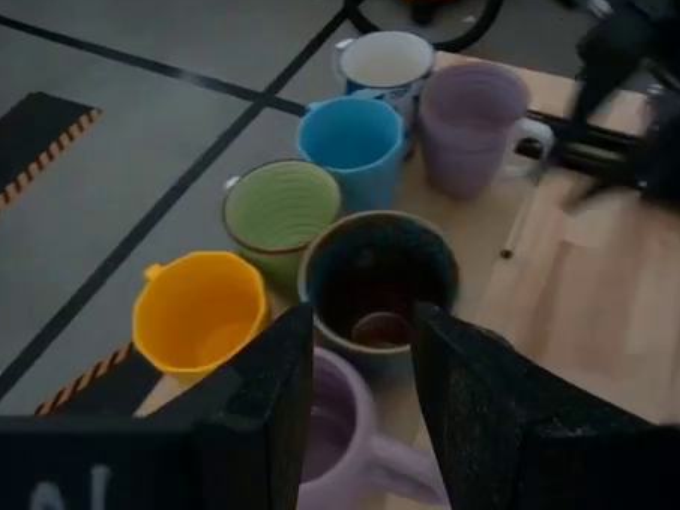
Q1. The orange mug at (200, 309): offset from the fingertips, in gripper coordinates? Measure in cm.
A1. Left: 10.3 centimetres / down: 11.1 centimetres / forward: 22.3 centimetres.

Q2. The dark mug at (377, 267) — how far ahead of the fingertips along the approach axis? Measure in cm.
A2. 23.1 centimetres.

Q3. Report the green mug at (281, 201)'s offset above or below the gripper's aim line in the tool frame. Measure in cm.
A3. Down: 4.3 centimetres.

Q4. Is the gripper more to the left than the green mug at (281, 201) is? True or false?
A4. False.

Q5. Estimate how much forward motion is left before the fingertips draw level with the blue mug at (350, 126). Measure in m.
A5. 0.332 metres.

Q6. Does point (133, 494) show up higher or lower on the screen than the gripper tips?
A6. Lower.

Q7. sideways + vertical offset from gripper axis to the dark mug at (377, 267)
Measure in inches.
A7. Right: 1.0 inches / down: 3.2 inches.

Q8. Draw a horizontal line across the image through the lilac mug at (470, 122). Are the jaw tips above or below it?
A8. Below.

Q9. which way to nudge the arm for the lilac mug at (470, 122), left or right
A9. Right.

